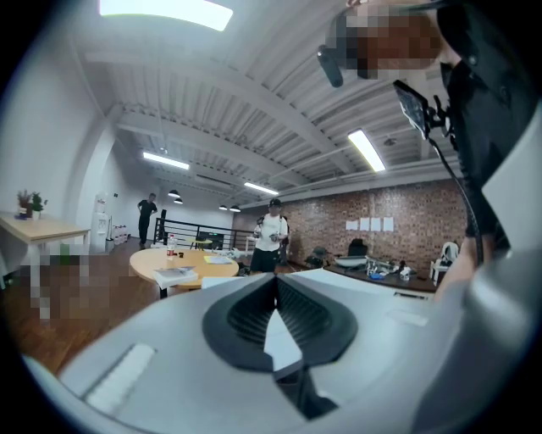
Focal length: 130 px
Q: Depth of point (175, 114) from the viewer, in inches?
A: Approx. 64.6 inches
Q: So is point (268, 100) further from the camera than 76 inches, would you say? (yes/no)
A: No
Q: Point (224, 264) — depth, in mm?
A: Approx. 1100 millimeters
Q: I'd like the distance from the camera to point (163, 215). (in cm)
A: Approx. 369.6 centimeters
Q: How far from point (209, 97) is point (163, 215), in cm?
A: Approx. 411.3 centimeters
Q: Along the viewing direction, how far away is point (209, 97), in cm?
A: Approx. 142.2 centimeters
